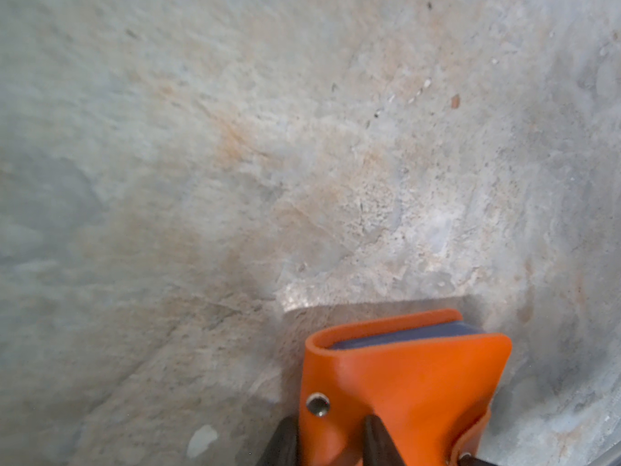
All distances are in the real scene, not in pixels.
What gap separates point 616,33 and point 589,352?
151 millimetres

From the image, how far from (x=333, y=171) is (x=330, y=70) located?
23 millimetres

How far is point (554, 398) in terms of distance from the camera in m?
0.16

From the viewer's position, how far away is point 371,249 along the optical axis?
93 mm

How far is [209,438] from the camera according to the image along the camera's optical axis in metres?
0.08

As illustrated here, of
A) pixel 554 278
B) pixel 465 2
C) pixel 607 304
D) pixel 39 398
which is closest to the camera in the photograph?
pixel 39 398

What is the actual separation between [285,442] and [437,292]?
68 mm

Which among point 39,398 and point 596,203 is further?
point 596,203

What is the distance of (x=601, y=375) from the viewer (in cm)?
17.8

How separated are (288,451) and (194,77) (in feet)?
0.28

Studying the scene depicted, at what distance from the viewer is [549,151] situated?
118 mm

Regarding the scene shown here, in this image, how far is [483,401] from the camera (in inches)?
4.26

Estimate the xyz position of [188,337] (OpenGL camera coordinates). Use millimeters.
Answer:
(-30, -25, -77)

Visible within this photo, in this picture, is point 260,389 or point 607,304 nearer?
point 260,389

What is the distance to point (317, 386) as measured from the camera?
0.258 ft

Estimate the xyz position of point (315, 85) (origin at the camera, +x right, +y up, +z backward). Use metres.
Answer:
(0.001, 0.034, -0.079)

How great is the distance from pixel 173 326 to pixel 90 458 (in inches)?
1.38

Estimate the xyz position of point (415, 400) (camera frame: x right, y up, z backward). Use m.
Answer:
(0.034, -0.050, -0.092)

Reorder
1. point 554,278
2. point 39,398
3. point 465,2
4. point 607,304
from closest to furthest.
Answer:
point 39,398, point 465,2, point 554,278, point 607,304

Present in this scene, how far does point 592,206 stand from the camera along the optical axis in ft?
0.45

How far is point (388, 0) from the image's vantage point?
82mm

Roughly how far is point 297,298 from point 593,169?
0.14 metres

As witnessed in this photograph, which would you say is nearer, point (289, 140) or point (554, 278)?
point (289, 140)
